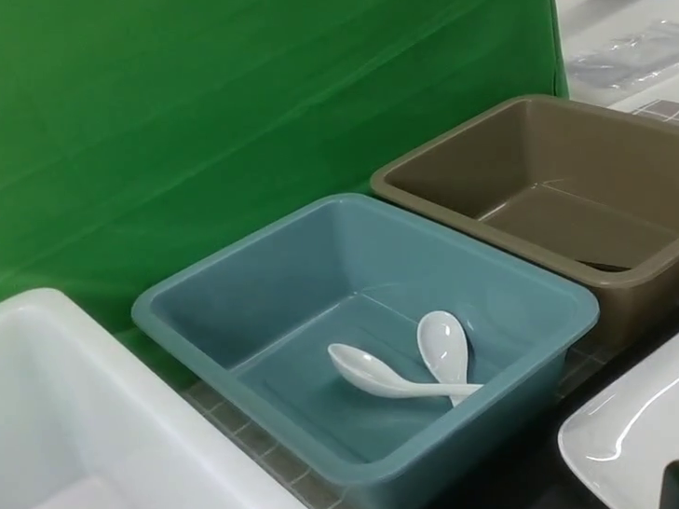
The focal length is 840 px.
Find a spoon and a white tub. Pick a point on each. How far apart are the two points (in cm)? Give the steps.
Spoon: at (441, 342), depth ≈ 66.2 cm
White tub: at (7, 443), depth ≈ 58.3 cm
Difference in the image plane ≈ 30.9 cm
Depth difference = 66.2 − 58.3 = 7.9 cm
Distance = √(difference in the image plane² + depth difference²) = √(30.9² + 7.9²) = 31.9 cm
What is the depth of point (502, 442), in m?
0.574
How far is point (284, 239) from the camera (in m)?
0.713
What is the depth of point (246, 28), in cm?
64.4
